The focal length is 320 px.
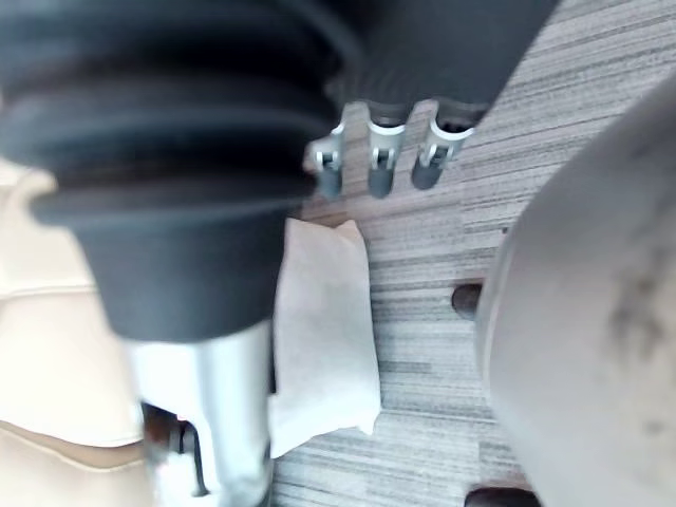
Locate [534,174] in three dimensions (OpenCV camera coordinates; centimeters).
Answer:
(34.2, -15.0, 52.4)

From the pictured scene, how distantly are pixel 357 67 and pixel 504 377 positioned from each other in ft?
0.305

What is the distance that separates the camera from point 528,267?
9.1 centimetres

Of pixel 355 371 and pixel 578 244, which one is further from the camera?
pixel 355 371

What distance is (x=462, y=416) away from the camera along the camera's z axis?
53.0 cm

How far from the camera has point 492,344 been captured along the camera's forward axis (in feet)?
0.327

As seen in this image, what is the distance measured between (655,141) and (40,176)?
715mm

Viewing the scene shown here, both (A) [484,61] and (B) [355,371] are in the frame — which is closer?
(A) [484,61]

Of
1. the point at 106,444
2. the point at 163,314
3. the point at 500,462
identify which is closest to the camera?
the point at 163,314

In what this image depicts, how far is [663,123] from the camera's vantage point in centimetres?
7.1

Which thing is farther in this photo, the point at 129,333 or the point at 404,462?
the point at 404,462

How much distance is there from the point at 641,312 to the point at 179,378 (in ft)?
0.339

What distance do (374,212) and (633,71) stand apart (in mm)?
459

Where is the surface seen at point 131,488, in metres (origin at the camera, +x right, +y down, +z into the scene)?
(-0.235, 0.267, 0.376)

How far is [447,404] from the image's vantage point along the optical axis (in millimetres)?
543

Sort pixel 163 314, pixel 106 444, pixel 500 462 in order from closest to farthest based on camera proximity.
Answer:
1. pixel 163 314
2. pixel 106 444
3. pixel 500 462

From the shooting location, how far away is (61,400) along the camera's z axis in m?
0.404

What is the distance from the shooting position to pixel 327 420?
0.455 meters

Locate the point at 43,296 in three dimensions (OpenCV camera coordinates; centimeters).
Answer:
(-41.2, 4.5, 45.7)

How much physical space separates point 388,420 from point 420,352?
0.142 meters

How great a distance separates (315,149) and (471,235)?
1.598 feet

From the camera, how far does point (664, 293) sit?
0.062 metres

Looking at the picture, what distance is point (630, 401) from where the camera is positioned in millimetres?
64
